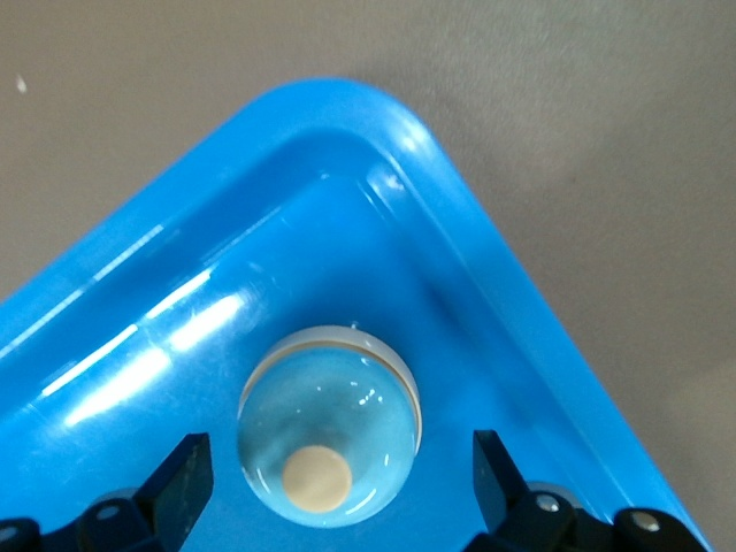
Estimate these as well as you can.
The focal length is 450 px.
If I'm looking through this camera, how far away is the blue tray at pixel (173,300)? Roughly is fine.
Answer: 160 mm
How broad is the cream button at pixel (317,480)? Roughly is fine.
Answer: 20 mm
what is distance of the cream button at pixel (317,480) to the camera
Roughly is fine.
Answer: 125 mm
